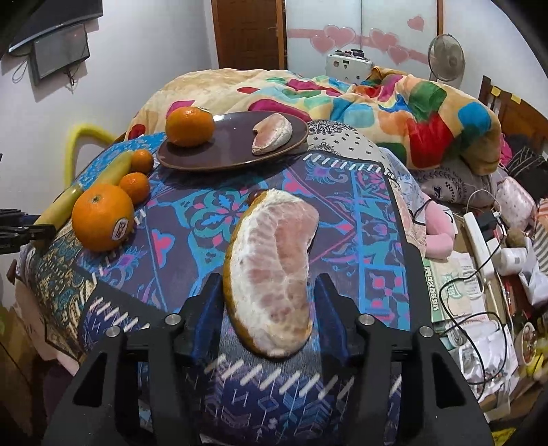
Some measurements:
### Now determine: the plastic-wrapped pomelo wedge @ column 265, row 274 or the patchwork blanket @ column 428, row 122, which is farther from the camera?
The patchwork blanket.

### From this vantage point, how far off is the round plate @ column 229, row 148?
Approximately 24.7 centimeters.

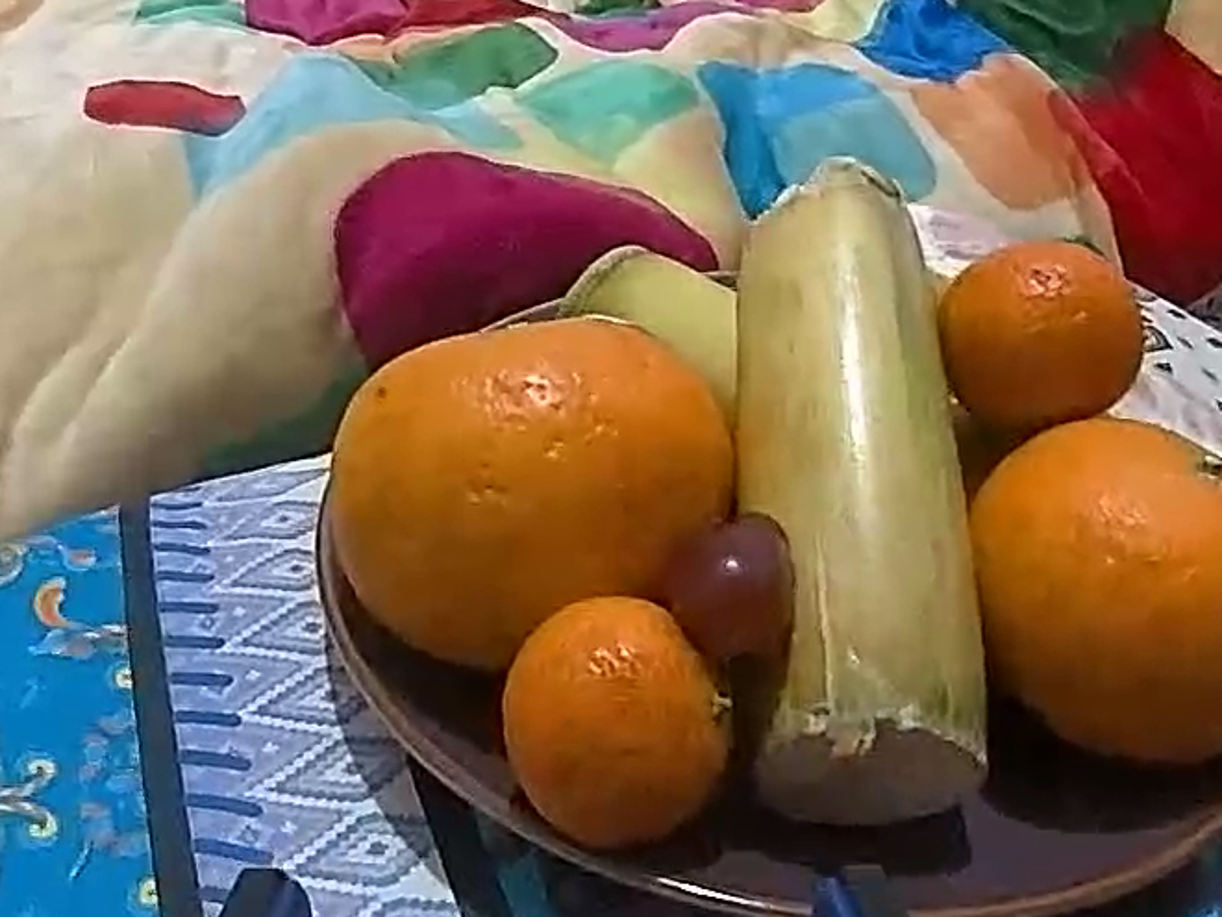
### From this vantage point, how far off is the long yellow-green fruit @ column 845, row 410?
Approximately 16.6 centimeters.

